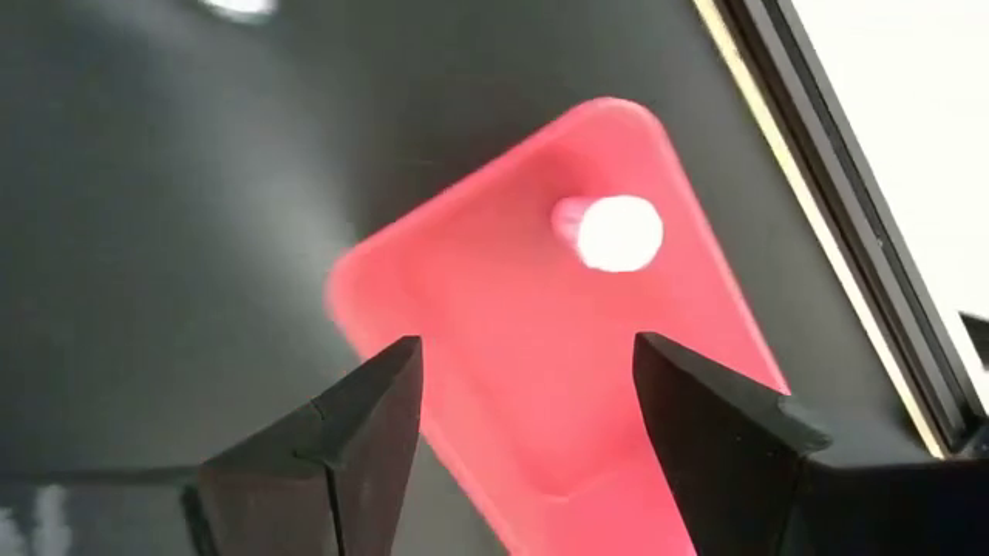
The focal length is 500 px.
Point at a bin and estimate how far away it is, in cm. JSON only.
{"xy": [462, 355], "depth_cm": 24.5}
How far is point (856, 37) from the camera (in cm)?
23.7
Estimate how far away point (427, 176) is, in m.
0.23
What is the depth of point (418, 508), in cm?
26.1
